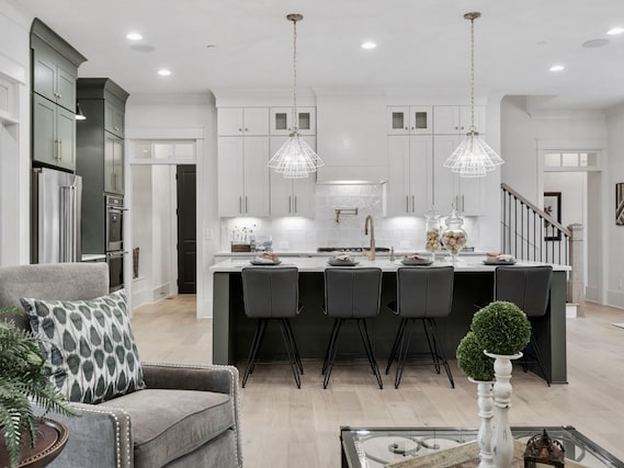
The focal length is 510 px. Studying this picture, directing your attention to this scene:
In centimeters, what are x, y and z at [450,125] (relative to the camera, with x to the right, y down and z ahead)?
(180, -141, 666)

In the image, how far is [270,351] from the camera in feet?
14.2

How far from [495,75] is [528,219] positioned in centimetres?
221

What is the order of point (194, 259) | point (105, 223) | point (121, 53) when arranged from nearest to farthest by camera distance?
point (121, 53)
point (105, 223)
point (194, 259)

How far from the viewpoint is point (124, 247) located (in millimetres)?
6816

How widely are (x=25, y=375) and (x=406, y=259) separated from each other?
10.2ft

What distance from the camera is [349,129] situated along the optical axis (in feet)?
21.3

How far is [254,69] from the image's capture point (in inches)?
227

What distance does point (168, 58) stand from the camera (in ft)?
17.7

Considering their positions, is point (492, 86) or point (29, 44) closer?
point (29, 44)

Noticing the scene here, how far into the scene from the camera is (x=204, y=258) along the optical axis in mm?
6814

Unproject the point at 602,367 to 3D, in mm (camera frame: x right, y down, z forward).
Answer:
(2471, 1138, 4368)

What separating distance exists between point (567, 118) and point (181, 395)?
25.1 ft

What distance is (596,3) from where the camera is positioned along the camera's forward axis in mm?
4120

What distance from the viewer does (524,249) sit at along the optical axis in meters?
7.47

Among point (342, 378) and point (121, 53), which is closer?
point (342, 378)

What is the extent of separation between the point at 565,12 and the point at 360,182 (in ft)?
10.0

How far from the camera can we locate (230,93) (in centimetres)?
656

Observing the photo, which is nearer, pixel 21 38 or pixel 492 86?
pixel 21 38

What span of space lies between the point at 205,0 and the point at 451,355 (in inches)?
140

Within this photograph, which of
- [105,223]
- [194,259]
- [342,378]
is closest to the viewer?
[342,378]

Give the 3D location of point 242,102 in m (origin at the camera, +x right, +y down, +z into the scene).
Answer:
(-0.89, -1.70, 6.59)

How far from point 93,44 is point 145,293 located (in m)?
4.28
